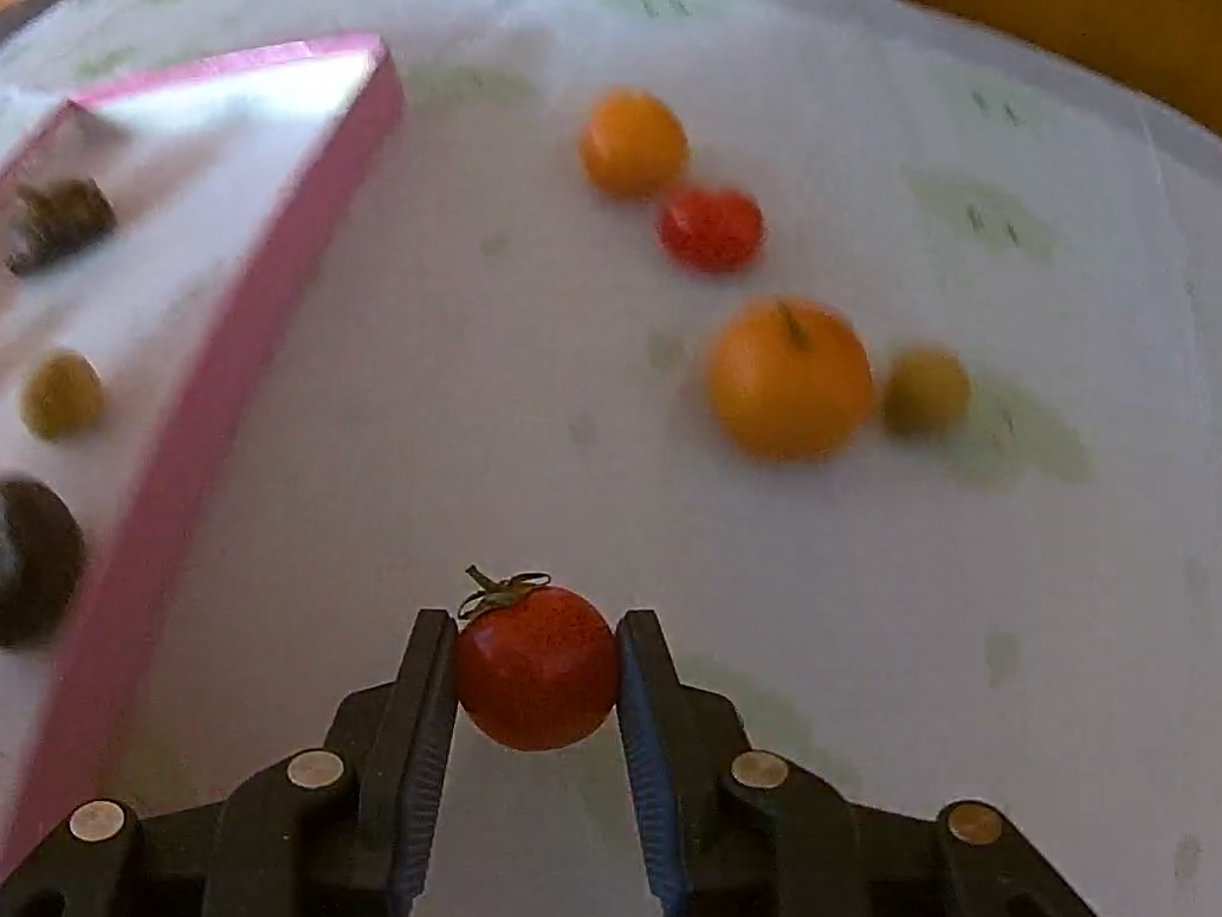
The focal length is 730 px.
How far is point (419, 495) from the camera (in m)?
0.18
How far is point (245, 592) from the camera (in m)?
0.17
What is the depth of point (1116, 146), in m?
0.25
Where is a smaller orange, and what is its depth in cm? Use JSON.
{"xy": [632, 147], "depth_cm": 21.2}
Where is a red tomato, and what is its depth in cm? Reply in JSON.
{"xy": [534, 659], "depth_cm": 10.7}
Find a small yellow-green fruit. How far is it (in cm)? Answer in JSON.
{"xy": [928, 387], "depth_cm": 16.5}
